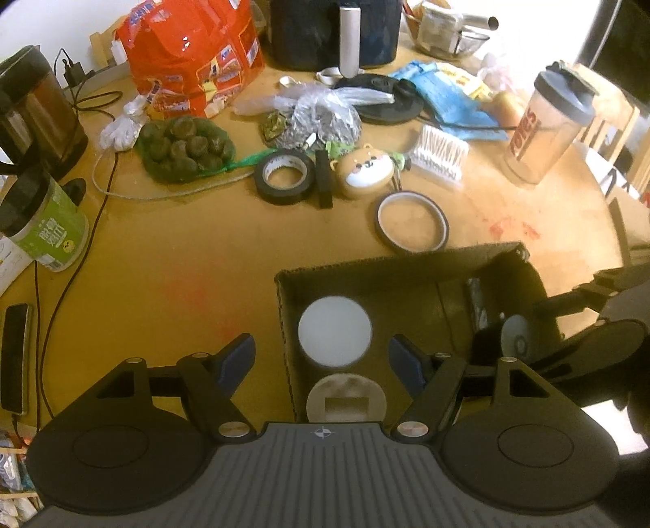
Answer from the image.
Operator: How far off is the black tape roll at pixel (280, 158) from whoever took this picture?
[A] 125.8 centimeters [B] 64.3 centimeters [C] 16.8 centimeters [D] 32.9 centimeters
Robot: [D] 32.9 centimeters
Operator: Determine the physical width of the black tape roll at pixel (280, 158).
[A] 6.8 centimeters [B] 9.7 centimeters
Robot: [A] 6.8 centimeters
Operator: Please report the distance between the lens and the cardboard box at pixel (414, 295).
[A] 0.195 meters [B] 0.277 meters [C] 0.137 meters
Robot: [B] 0.277 meters
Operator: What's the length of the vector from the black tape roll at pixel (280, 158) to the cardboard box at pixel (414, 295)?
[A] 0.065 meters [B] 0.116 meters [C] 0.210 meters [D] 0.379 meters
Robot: [C] 0.210 meters
